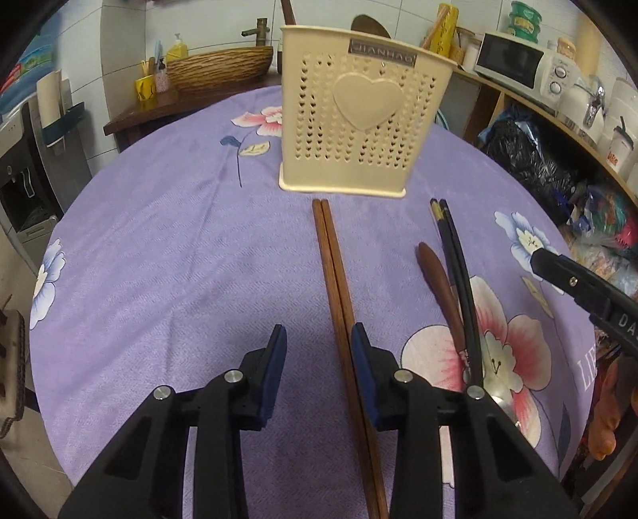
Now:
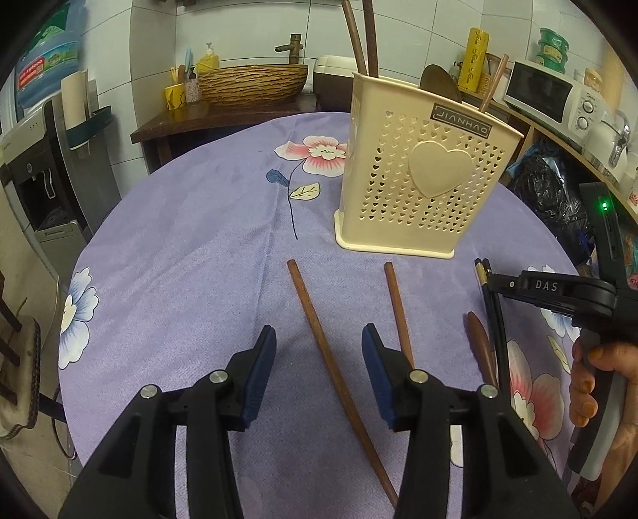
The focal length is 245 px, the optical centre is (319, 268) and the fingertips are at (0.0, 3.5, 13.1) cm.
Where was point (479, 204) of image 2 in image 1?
[420, 136]
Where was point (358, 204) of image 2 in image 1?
[292, 144]
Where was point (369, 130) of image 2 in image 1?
[290, 71]
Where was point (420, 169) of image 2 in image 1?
[347, 101]
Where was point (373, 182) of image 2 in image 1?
[302, 119]
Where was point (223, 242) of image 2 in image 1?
[173, 195]
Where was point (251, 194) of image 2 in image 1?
[204, 157]
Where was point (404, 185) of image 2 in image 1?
[333, 119]
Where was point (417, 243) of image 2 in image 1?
[361, 181]
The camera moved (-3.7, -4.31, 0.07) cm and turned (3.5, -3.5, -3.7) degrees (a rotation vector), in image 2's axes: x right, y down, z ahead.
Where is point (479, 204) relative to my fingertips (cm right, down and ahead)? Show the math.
Same point in image 1: (420, 136)
Lens distortion: too large to triangulate
Depth ≈ 18.5 cm
Right of the camera ≈ 14.7 cm
Down from the camera ≈ -5.9 cm
From the fingertips = (right, down, depth) − fingertips = (14.7, -5.9, 18.5) − (0.0, 3.5, 13.1) = (14.7, -9.4, 5.4) cm
Between the fingers? no
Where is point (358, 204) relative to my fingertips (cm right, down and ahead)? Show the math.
Same point in image 1: (292, 144)
Lens distortion: too large to triangulate
Depth ≈ 19.4 cm
Right of the camera ≈ 3.2 cm
Down from the camera ≈ -5.2 cm
From the fingertips = (right, down, depth) − fingertips = (3.2, -5.2, 19.4) − (0.0, 3.5, 13.1) = (3.2, -8.7, 6.3) cm
Between the fingers? no
